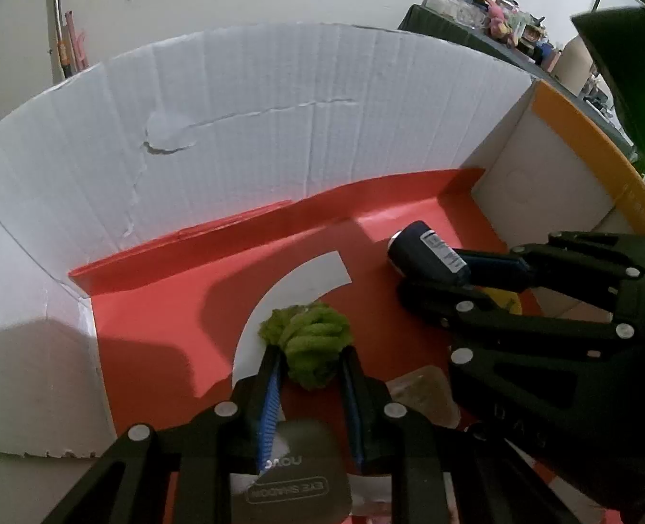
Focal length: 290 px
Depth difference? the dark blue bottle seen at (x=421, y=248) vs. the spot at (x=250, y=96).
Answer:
5 centimetres
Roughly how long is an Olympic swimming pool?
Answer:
50 metres
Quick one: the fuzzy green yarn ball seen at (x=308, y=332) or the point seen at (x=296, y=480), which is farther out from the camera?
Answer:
The fuzzy green yarn ball
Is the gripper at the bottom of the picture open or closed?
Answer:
It is partly open, with a gap between its two fingers.
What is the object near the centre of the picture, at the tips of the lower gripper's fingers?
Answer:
It is a fuzzy green bundle that looks like yarn.
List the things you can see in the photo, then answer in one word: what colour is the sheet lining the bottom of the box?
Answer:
Red
